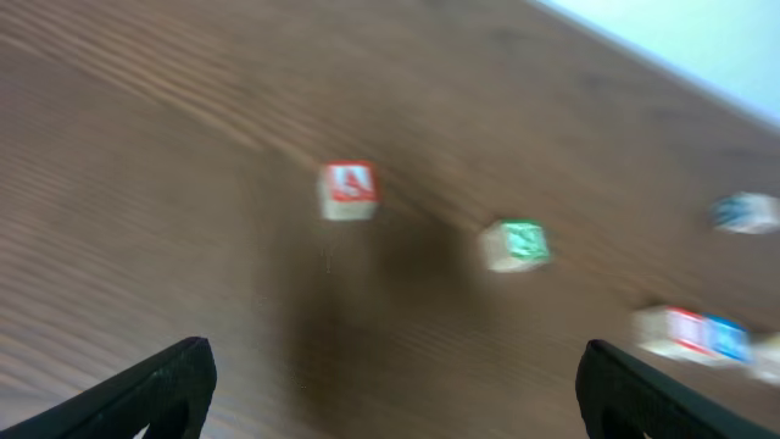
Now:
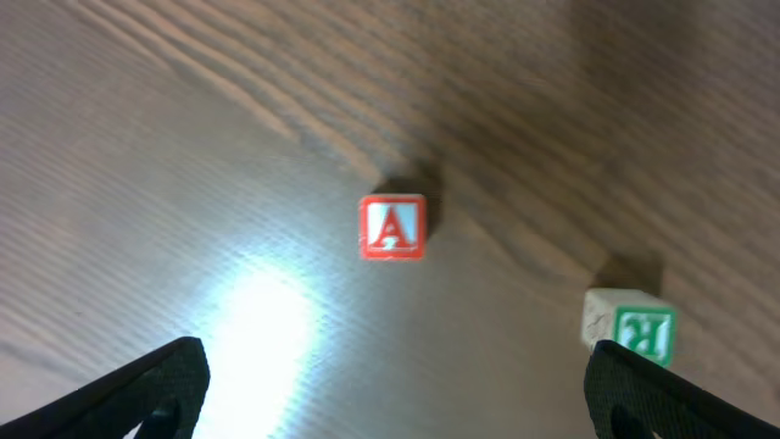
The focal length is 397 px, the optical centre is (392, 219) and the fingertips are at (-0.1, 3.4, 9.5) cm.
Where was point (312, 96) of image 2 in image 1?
[273, 124]
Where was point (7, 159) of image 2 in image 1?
out of view
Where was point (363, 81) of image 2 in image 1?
[308, 116]
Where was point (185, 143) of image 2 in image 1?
[170, 154]
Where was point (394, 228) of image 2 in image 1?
[353, 182]
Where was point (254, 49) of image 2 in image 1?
[227, 96]
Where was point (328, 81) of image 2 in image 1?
[284, 115]
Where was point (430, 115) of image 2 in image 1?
[356, 135]
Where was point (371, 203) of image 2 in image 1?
[334, 166]
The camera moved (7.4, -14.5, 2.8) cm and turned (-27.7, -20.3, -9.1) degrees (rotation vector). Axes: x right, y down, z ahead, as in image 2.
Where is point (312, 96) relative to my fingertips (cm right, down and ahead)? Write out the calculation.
Same point in image 1: (273, 124)
Lens distortion: small
With the camera's turn undone = (273, 124) rotated by (27.7, 20.3, 9.1) degrees = (445, -131)
Disparity in y = -131 - 96 = -227 px
Pixels from centre = -131 - 219 = -350 px
Depth = (focal length * move down - pixels from centre * move ahead) / disparity = (397 * (-14.5) - (-350) * 2.8) / (-227) = (-5756.5 - (-980)) / (-227) = -4776.5 / (-227) = 21.0 cm
Right of the camera = (x - centre x) * depth / focal length = (312 - 392) * 21.0 / 397 = -4.2 cm
Down from the camera = (y - centre y) * depth / focal length = (96 - 219) * 21.0 / 397 = -6.5 cm
Offset = (right, down, depth) - fingertips = (-4.2, -6.5, 21.0) - (-0.1, 3.4, 9.5) = (-4.1, -9.9, 11.5) cm
If I closed now, would that point be between the fingertips? no
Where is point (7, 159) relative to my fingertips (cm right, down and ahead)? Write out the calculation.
Same point in image 1: out of view, so can't triangulate
Estimated depth ≈ 21.6 cm
Right of the camera ≈ -21.2 cm
Down from the camera ≈ -3.3 cm
Offset = (right, down, depth) - fingertips = (-21.2, -3.3, 21.6) - (-0.1, 3.4, 9.5) = (-21.1, -6.7, 12.1) cm
If I closed now, would that point be between the fingertips? no
